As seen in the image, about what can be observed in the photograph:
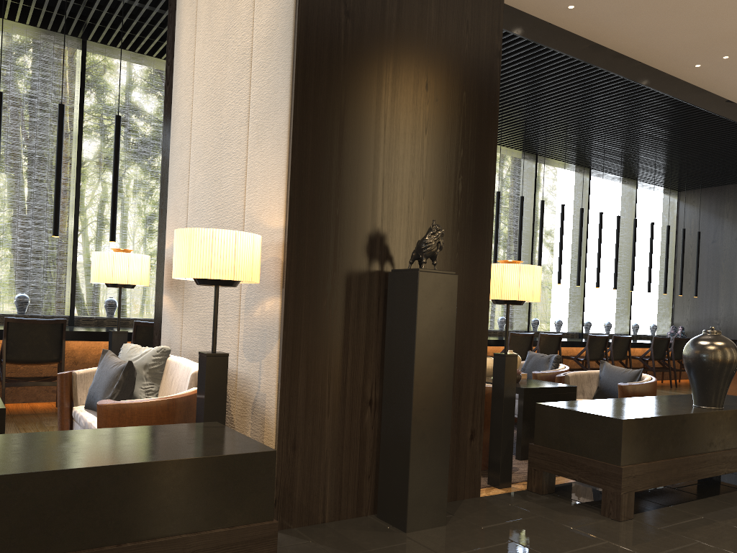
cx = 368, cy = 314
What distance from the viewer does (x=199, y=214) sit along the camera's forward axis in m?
3.95

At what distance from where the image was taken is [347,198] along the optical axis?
3019 mm

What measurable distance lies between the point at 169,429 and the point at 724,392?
3.21 meters

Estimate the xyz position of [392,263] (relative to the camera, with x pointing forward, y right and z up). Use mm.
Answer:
(3176, 120, 251)

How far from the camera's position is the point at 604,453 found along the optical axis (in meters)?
3.32

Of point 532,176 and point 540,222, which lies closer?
point 540,222

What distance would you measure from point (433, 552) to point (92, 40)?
704 centimetres

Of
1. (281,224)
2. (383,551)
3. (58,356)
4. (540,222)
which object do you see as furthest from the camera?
(540,222)

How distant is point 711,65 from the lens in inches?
304

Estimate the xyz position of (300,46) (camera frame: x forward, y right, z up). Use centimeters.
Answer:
(286, -31, 120)

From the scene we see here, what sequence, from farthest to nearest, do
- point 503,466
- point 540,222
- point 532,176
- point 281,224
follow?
point 532,176
point 540,222
point 503,466
point 281,224

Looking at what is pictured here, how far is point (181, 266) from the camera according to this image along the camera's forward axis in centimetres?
266

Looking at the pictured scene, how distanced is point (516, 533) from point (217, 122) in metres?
2.76

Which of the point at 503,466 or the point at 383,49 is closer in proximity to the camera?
the point at 383,49

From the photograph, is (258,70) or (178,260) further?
(258,70)

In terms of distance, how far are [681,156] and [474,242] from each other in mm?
9271

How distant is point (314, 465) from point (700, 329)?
41.6 feet

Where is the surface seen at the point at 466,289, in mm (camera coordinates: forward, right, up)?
(3453, 532, 132)

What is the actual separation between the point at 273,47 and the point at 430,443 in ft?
6.73

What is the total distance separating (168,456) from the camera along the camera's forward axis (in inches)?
79.4

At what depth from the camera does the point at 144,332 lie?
5.78m

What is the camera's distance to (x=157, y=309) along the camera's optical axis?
459cm

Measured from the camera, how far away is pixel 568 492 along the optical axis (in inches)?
147
